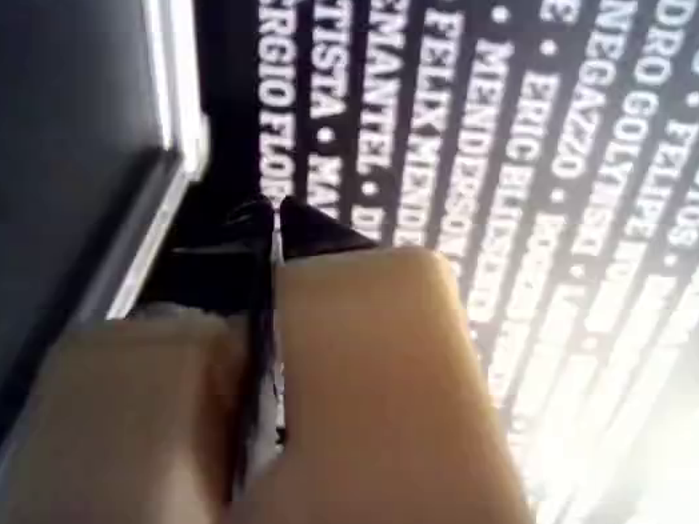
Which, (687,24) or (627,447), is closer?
(687,24)

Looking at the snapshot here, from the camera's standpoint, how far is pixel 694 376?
736mm

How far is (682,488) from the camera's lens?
856 millimetres

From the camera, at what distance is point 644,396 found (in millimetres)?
770

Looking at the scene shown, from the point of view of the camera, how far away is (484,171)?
63.2cm

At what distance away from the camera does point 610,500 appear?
2.962ft

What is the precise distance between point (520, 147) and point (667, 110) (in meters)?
0.121

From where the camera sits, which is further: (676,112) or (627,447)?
(627,447)

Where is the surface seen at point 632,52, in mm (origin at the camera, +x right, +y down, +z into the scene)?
(220, -163, 544)

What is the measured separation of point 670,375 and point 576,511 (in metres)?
0.290

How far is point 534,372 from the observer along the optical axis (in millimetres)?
780

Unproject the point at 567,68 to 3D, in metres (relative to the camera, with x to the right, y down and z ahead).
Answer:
(0.174, -0.155, 0.561)

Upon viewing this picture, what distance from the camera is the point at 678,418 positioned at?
0.780 meters

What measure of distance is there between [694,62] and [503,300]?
289 mm

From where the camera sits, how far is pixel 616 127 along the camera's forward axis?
58.3 centimetres

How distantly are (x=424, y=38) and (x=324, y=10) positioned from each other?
83 mm

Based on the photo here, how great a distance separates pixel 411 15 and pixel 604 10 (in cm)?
14.6

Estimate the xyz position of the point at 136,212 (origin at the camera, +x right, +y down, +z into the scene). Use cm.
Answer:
(-15.4, -3.6, 51.1)

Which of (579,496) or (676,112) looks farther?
(579,496)

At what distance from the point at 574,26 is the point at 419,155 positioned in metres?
0.168

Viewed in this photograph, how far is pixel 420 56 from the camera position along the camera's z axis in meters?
0.576
